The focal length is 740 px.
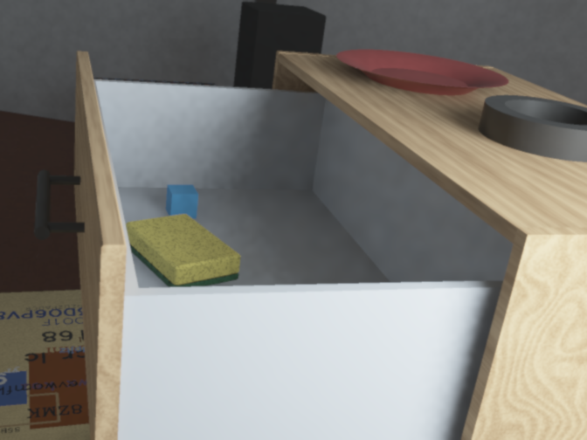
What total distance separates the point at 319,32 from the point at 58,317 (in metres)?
1.572

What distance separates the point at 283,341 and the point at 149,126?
1.538 feet

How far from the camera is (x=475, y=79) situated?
30.69 inches

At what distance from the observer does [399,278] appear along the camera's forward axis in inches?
26.62

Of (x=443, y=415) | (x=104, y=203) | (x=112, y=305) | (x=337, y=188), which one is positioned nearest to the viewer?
(x=112, y=305)

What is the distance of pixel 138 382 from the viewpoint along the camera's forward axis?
0.388m

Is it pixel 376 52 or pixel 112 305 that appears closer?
pixel 112 305

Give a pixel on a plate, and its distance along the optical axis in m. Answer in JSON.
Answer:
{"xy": [422, 72], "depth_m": 0.812}

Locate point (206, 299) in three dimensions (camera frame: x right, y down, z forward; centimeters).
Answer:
(-4.5, 4.1, 37.9)

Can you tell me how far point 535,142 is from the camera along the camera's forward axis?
0.557 meters

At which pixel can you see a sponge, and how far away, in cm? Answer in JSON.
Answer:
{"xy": [183, 251], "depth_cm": 63.9}

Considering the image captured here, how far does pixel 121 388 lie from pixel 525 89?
23.43 inches

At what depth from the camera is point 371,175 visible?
73.6 centimetres

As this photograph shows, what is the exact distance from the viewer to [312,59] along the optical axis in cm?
82.2

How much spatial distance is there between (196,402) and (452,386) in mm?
158

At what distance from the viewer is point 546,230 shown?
41.0 cm

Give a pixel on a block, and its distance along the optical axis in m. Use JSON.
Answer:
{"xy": [182, 200], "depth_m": 0.760}

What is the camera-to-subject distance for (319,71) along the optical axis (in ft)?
2.509

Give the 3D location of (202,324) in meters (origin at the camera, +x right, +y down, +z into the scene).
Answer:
(-0.048, 0.055, 0.384)
